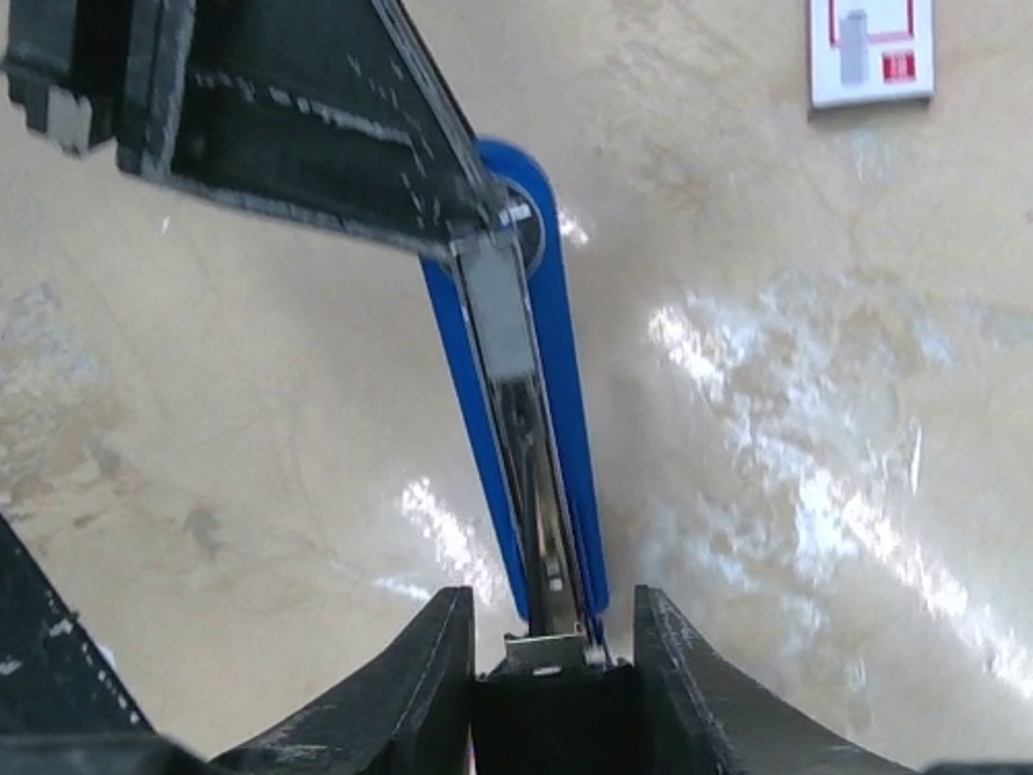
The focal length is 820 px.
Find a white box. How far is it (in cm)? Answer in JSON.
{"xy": [872, 46], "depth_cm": 26.9}
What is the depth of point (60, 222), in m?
0.361
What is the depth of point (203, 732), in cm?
32.1
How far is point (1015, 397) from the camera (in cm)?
25.9
